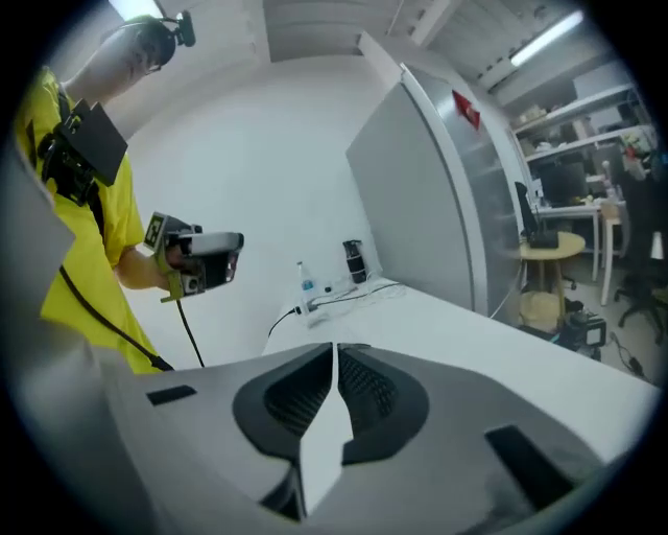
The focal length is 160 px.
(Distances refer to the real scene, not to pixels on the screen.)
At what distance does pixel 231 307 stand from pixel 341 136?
4.156 feet

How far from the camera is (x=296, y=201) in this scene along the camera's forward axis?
84.1cm

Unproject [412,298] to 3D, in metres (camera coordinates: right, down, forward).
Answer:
(0.272, 0.114, 0.526)

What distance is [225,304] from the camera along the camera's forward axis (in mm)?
811

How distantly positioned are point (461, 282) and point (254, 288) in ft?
3.16

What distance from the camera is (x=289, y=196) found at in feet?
2.73

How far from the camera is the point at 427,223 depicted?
486 mm

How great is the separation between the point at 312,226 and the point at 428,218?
594mm

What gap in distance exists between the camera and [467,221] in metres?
0.35

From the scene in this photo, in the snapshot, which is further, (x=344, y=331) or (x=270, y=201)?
(x=270, y=201)

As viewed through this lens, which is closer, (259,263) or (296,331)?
(296,331)

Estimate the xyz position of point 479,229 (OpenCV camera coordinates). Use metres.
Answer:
(0.367, -0.095, 0.319)

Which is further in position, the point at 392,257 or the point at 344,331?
the point at 392,257

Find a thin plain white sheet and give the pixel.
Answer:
(319, 448)

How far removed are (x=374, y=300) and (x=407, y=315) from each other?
17.3cm

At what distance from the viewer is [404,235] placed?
61.3 centimetres

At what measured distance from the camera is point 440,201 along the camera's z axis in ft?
1.34

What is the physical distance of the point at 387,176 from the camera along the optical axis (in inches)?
22.40
